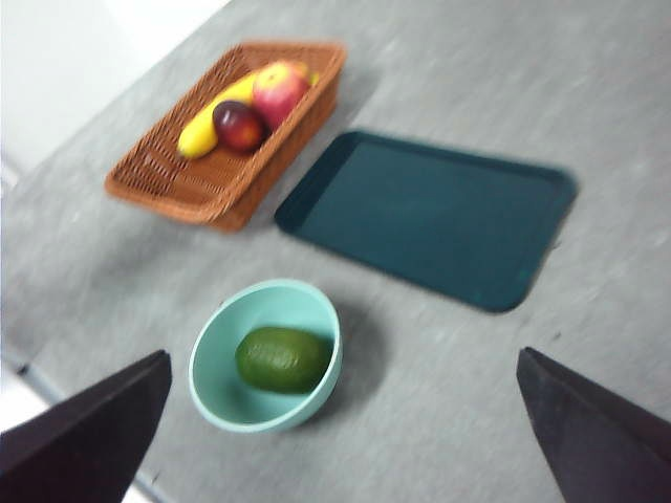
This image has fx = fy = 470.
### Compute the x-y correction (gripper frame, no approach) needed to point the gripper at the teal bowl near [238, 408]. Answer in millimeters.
left by 80 mm; down by 167 mm

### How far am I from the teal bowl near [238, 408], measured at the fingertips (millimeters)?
~261 mm

